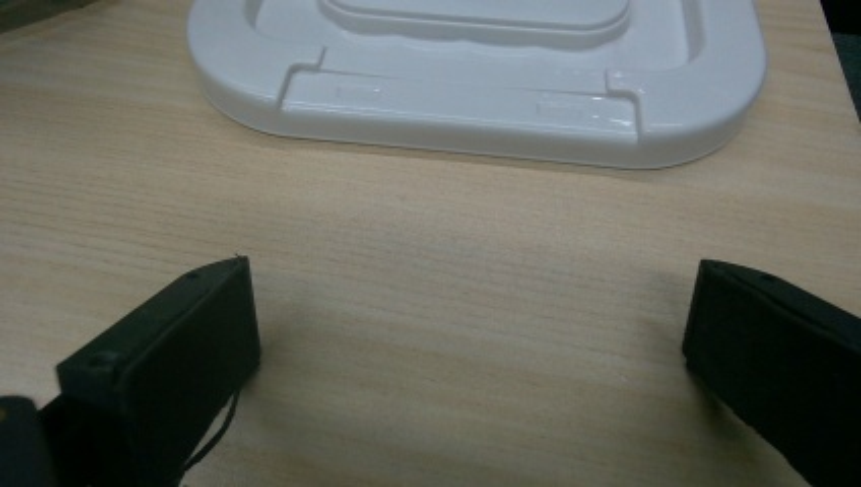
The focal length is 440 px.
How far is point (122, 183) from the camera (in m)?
0.121
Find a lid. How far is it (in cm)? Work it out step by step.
Pixel: (478, 92)
Endpoints: (204, 84), (760, 84)
Span in pixels = 760 - 204 = 556 px
Real span ≈ 15.3 cm
Depth = focal length × real span / span in pixels = 440 × 15.3 / 556 = 12.1 cm
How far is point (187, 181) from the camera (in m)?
0.122
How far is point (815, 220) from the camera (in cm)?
11.4
